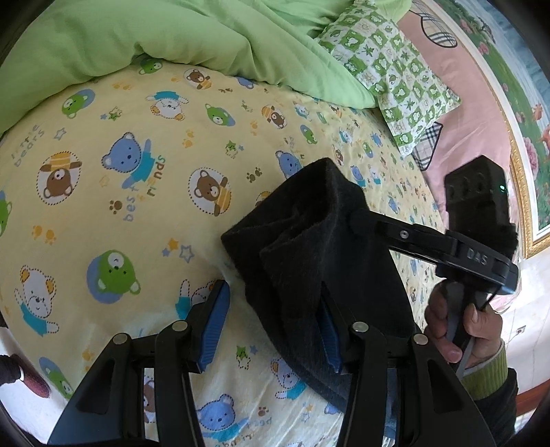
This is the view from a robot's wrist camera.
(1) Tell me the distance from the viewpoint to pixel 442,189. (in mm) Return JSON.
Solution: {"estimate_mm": 461}
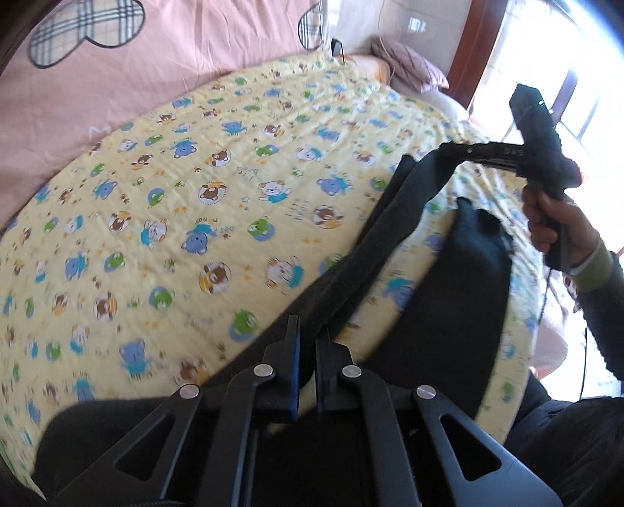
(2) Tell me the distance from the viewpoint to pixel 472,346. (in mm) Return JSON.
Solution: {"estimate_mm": 180}
